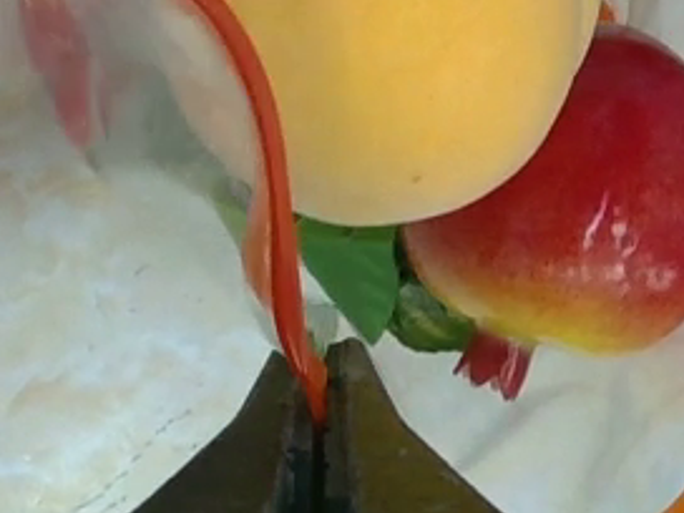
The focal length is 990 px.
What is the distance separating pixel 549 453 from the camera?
1.239ft

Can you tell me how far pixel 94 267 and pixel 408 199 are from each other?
0.599 feet

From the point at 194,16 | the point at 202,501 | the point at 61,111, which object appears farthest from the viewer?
the point at 61,111

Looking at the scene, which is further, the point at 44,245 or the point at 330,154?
the point at 44,245

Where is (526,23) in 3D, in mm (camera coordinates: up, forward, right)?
(36, 153, 29)

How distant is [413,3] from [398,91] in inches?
0.53

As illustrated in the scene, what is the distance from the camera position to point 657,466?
39.2 centimetres

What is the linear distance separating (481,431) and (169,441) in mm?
116

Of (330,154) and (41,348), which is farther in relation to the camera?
(41,348)

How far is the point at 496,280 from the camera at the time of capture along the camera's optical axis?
8.07 inches

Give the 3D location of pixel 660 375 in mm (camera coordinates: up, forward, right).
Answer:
(-47, 391, 125)

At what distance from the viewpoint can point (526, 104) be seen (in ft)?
0.527

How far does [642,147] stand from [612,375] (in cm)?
20.2

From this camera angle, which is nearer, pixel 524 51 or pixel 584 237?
pixel 524 51

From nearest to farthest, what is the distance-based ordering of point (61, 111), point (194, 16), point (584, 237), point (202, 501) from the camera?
point (202, 501) → point (194, 16) → point (584, 237) → point (61, 111)

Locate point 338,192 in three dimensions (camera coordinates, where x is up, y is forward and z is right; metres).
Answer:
(0.011, 0.162, -0.001)

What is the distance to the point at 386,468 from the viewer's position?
95 mm

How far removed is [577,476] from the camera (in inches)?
15.04

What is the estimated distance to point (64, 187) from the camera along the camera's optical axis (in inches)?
12.52

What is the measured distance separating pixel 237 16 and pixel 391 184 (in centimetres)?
3.7

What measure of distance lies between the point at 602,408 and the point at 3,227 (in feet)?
0.759

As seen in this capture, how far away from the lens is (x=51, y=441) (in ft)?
1.053

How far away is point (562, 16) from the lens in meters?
0.157
